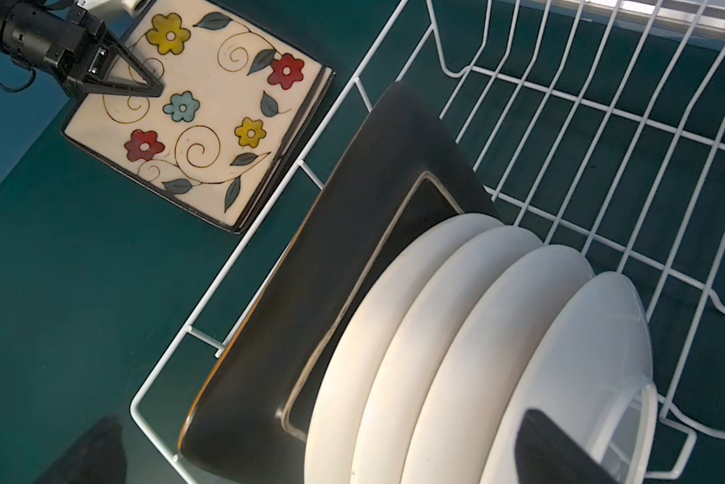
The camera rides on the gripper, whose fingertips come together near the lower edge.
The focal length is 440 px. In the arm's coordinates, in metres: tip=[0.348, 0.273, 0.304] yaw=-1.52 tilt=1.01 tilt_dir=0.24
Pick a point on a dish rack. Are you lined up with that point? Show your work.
Dish rack: at (629, 167)
Spot straight below the gripper: (381, 441)
Offset right in the picture: about 0.203 m
Offset up in the picture: about 0.188 m
Picture right, in the arm's axes = (cos(yaw), sin(yaw)) = (cos(-1.52), sin(-1.52)) = (0.051, -0.999)
Picture up, in the arm's axes = (-sin(yaw), cos(yaw)) = (0.999, 0.051)
Move = offset right * picture right + offset up * picture up = 0.203 * (0.051, -0.999) + 0.188 * (0.999, 0.051) = (0.198, -0.193) m
Goal = tip + move = (0.348, 0.273) + (0.198, -0.193) = (0.546, 0.080) m
Distance to move = sqrt(0.198^2 + (-0.193)^2) = 0.277 m
Lined up (within 0.02 m)? 0.277 >= 0.02, so no
